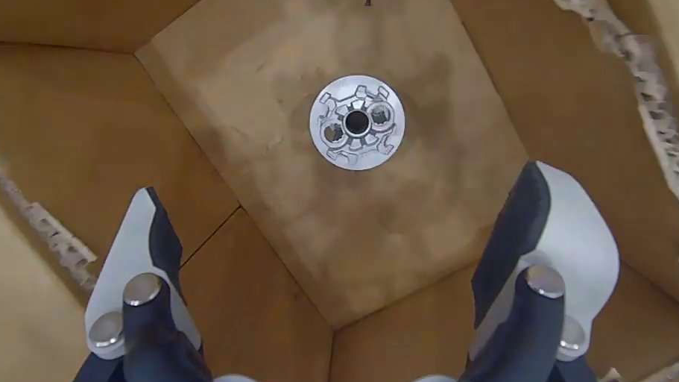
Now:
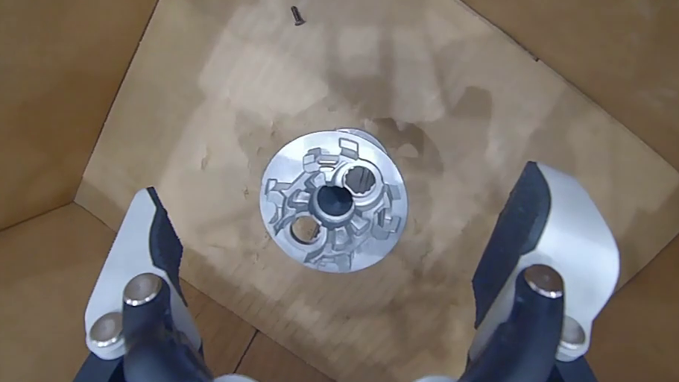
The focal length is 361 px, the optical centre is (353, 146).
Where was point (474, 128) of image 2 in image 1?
[449, 119]
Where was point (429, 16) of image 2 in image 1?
[446, 39]
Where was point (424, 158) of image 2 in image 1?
[412, 128]
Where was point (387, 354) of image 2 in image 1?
[341, 256]
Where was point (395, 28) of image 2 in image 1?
[422, 39]
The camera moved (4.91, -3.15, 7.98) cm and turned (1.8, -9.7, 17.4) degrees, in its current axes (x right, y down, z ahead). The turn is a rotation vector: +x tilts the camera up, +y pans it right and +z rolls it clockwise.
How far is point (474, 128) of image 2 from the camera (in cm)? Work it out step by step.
Match in image 1: (449, 119)
Lens distortion: small
With the camera's turn undone = (449, 119) rotated by (-1.8, 9.7, -17.4) degrees = (505, 90)
Shift in y = 90 - 128 = -38 px
Pixels from centre = 90 - 146 = -56 px
Depth = (focal length × move down - pixels from centre × move ahead) / shift = (361 × (-3.15) - (-56) × 7.98) / (-38) = (-1137.15 - (-446.88)) / (-38) = -690.27 / (-38) = 18.2 cm
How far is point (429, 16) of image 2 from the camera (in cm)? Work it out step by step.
Match in image 1: (446, 39)
Lens distortion: small
With the camera's turn undone = (446, 39) rotated by (-1.8, 9.7, -17.4) degrees = (475, 13)
Shift in x = 475 - 429 = 46 px
Pixels from centre = 475 - 353 = 122 px
Depth = (focal length × move right - pixels from centre × move ahead) / shift = (361 × 4.91 - 122 × 7.98) / 46 = (1772.51 - 973.56) / 46 = 798.95 / 46 = 17.4 cm
